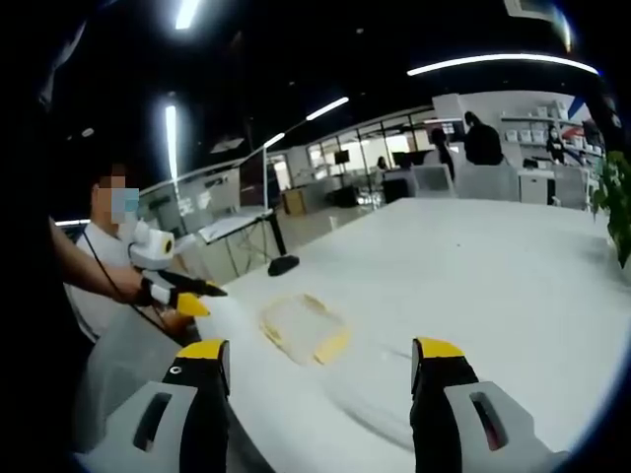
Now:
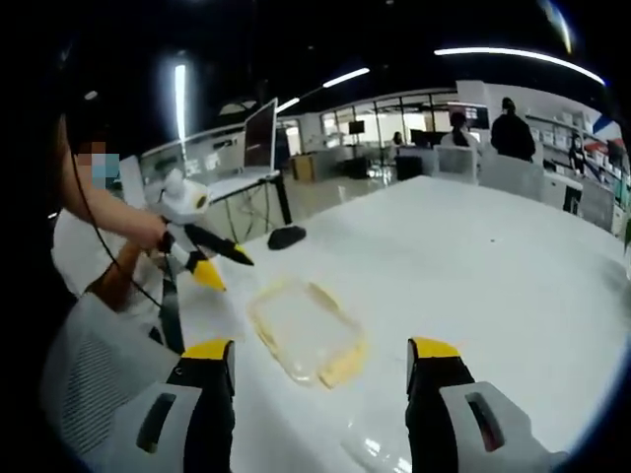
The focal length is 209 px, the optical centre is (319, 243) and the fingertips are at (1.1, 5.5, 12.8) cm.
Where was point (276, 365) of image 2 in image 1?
[282, 355]
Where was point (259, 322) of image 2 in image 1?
[266, 327]
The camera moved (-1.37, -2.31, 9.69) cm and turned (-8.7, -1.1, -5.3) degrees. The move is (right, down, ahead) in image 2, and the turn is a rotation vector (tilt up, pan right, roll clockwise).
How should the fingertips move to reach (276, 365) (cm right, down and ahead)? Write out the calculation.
Match in image 1: (282, 355)
Lens distortion: noticeable, but triangulation still works here
With the camera's turn undone = (282, 355) rotated by (8.7, 1.1, 5.3) degrees = (280, 313)
Shift in y = 313 − 365 = -52 px
Pixels from centre = 313 − 243 = 70 px
Depth = (focal length × move down − pixels from centre × move ahead) ÷ shift = (209 × (-2.31) − 70 × 9.69) ÷ (-52) = (-482.79 − 678.3) ÷ (-52) = -1161.09 ÷ (-52) = 22.3 cm
Right of the camera ≈ -5.3 cm
Down from the camera ≈ 15.1 cm
Offset = (right, down, depth) − fingertips = (-5.3, 15.1, 22.3) − (1.1, 5.5, 12.8) = (-6.4, 9.6, 9.5) cm
If I closed now, would that point be between the fingertips? no
